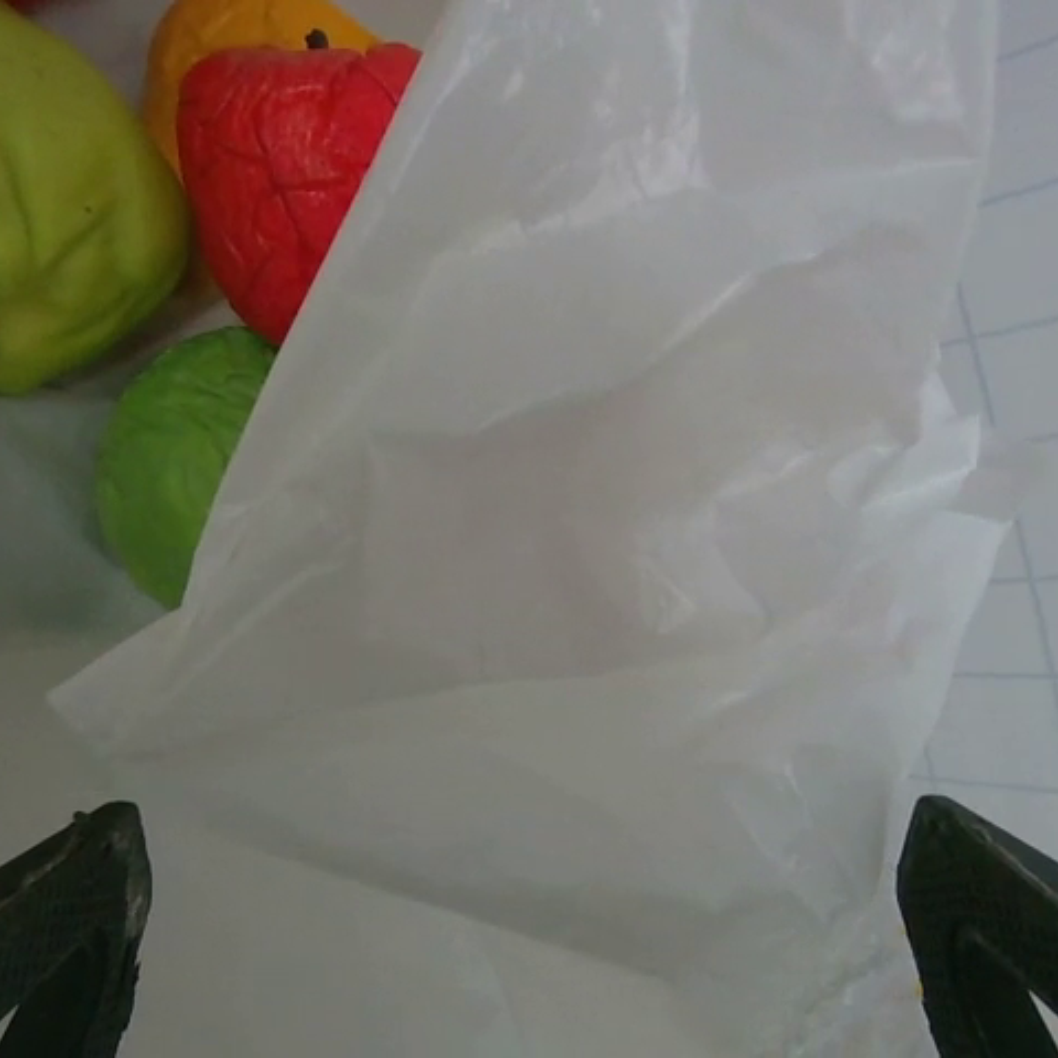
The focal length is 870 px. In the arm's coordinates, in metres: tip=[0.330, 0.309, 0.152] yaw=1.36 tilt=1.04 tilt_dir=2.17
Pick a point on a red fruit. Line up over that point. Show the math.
Red fruit: pixel (283, 126)
Going straight down, the gripper lands at: (29, 784)
Gap right in the image ≈ -0.002 m
Gap up in the image ≈ 0.119 m
Image right, in the arm's axes = (cos(yaw), sin(yaw)) = (cos(1.36), sin(1.36)) = (0.209, 0.978)
Image up, in the arm's axes = (-sin(yaw), cos(yaw)) = (-0.978, 0.209)
Move = gap right * image right + gap up * image up = -0.002 * (0.209, 0.978) + 0.119 * (-0.978, 0.209) = (-0.117, 0.023) m
Goal = tip + move = (0.330, 0.309) + (-0.117, 0.023) = (0.213, 0.332) m
Length of the move = sqrt((-0.117)^2 + 0.023^2) = 0.119 m
Lined up already (within 0.02 m)? 0.119 >= 0.02, so no
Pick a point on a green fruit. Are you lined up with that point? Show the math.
Green fruit: pixel (179, 419)
Going straight down, the gripper lands at: (29, 784)
Gap right in the image ≈ 0.001 m
Gap up in the image ≈ 0.072 m
Image right, in the arm's axes = (cos(yaw), sin(yaw)) = (cos(1.36), sin(1.36)) = (0.209, 0.978)
Image up, in the arm's axes = (-sin(yaw), cos(yaw)) = (-0.978, 0.209)
Move = gap right * image right + gap up * image up = 0.001 * (0.209, 0.978) + 0.072 * (-0.978, 0.209) = (-0.070, 0.016) m
Goal = tip + move = (0.330, 0.309) + (-0.070, 0.016) = (0.260, 0.325) m
Length of the move = sqrt((-0.070)^2 + 0.016^2) = 0.072 m
Lined up (within 0.02 m)? 0.072 >= 0.02, so no
